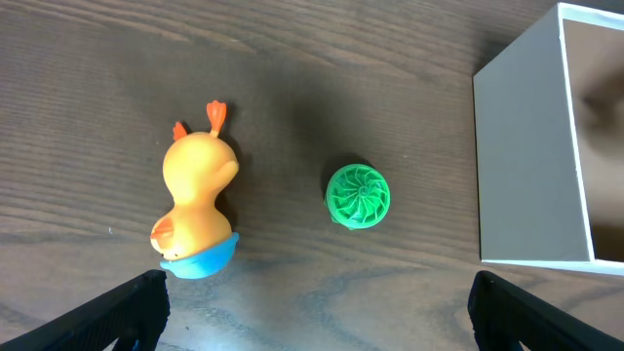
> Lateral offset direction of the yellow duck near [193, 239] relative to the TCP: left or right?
With the gripper as reference, the yellow duck near [193, 239] sits to the left.
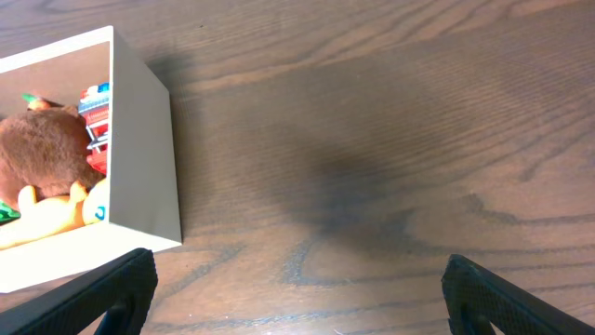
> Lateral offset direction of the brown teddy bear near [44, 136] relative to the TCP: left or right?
With the gripper as reference, the brown teddy bear near [44, 136] sits to the left.
